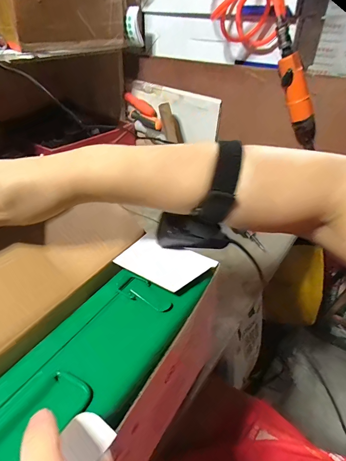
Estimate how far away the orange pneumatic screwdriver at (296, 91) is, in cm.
52.8
